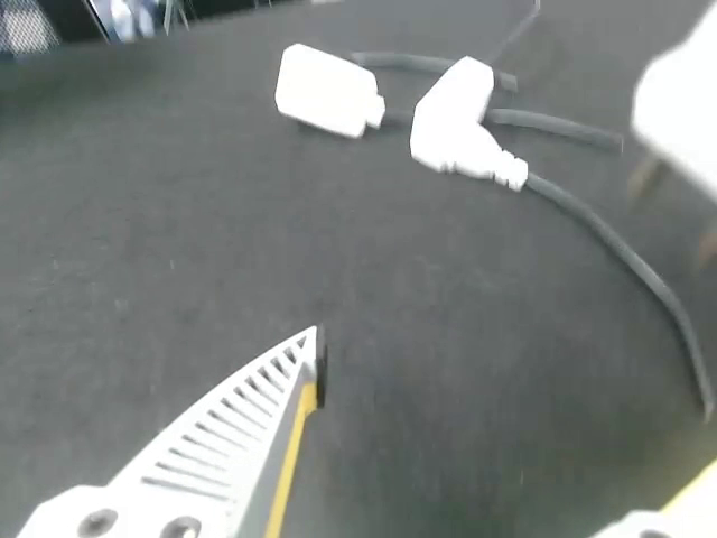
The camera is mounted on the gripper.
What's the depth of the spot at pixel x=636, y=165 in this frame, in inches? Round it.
Approx. 10 in.
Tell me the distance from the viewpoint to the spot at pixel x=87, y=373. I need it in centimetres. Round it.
Approx. 19 cm.
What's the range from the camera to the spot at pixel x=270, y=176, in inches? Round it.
Approx. 10 in.
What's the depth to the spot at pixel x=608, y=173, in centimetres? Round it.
Approx. 25 cm.
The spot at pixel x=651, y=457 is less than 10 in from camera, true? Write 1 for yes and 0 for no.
1
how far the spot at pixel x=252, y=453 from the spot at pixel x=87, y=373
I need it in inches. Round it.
Approx. 5 in.
